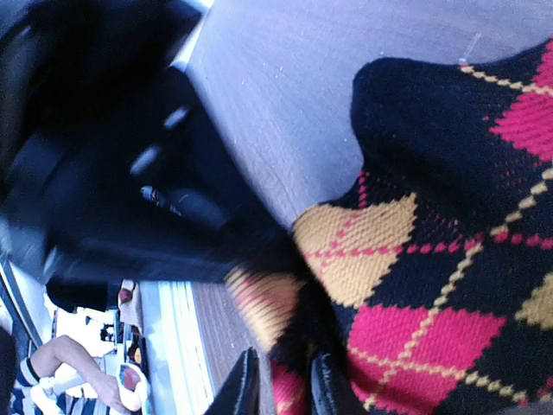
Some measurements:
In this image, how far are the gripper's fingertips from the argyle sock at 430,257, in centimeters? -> Roughly 6.1 cm.
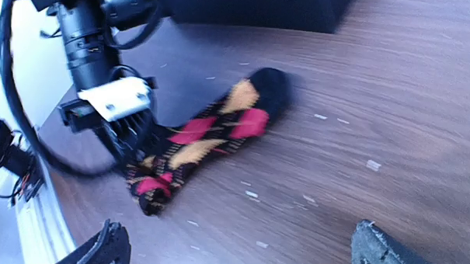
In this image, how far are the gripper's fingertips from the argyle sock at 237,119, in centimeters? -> Roughly 16.7 cm.
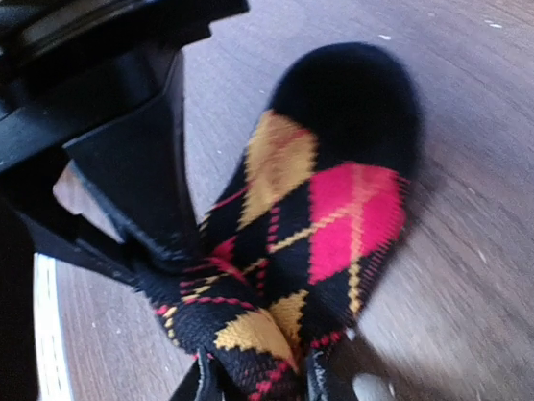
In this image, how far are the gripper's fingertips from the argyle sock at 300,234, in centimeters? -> Roughly 4.4 cm.
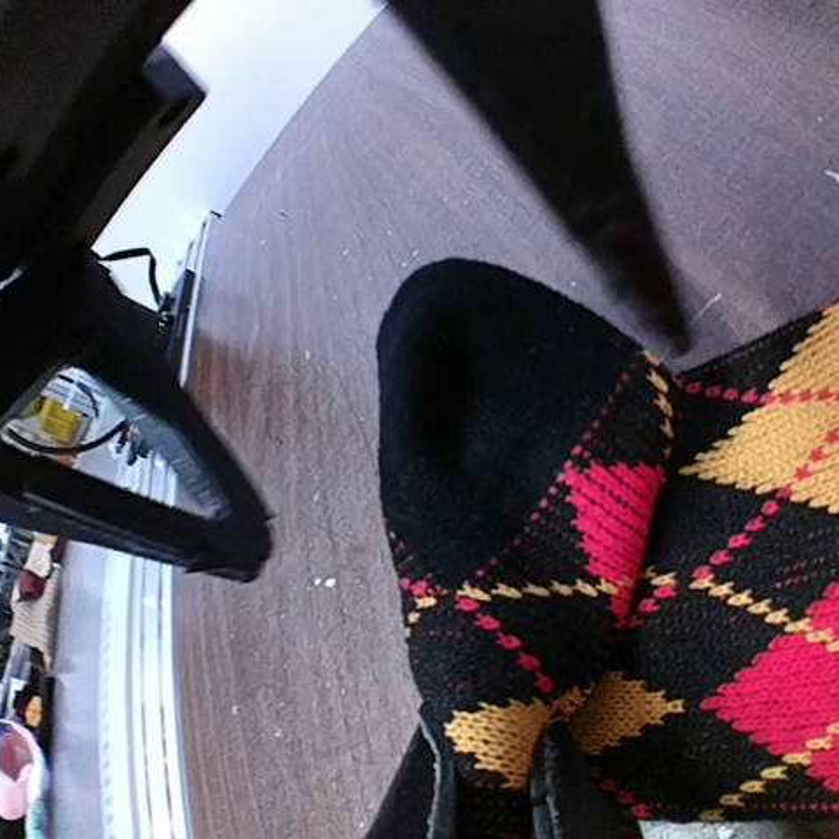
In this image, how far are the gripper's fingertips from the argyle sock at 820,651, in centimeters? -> Roughly 5.5 cm.
